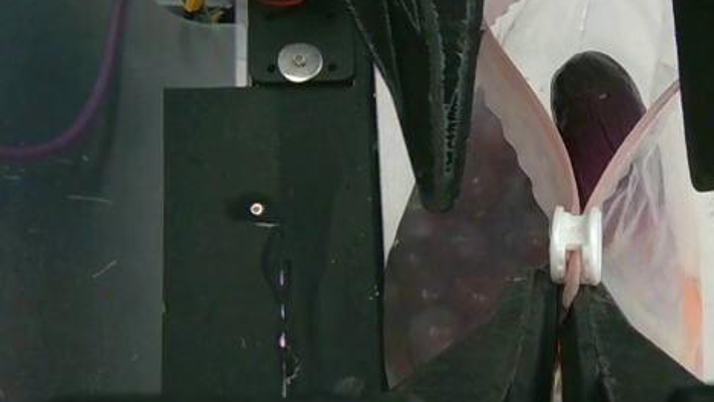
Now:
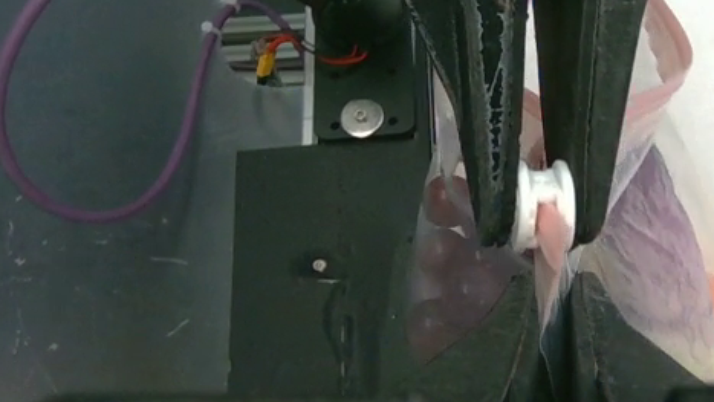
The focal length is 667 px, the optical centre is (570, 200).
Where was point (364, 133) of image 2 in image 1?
[302, 78]
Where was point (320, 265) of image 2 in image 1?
[257, 209]
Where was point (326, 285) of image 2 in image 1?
[264, 228]
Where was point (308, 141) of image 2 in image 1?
[241, 82]
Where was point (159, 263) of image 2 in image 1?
[81, 202]
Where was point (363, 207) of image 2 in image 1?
[301, 152]
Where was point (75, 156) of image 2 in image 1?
out of view
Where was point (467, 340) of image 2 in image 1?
on the gripper
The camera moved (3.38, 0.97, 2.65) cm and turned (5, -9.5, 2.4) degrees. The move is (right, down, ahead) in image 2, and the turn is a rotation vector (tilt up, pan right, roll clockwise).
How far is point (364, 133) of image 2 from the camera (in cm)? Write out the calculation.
In image 1: (302, 78)
Lens distortion: small
Without the rotation = (302, 78) rotated by (-5, 9.5, -2.4) degrees = (422, 150)
Parallax in x = 422 - 364 = 58 px
Pixels from centre = 422 - 570 = -148 px
Depth = (focal length · move right - pixels from centre · move ahead) / parallax = (667 · 3.38 - (-148) · 2.65) / 58 = (2254.46 - (-392.2)) / 58 = 2646.66 / 58 = 45.6 cm
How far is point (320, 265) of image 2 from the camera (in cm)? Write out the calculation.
In image 1: (257, 209)
Lens distortion: small
Without the rotation = (257, 209) rotated by (-5, 9.5, -2.4) degrees = (384, 275)
Parallax in x = 384 - 320 = 64 px
Pixels from centre = 384 - 570 = -186 px
Depth = (focal length · move right - pixels from centre · move ahead) / parallax = (667 · 3.38 - (-186) · 2.65) / 64 = (2254.46 - (-492.9)) / 64 = 2747.36 / 64 = 42.9 cm
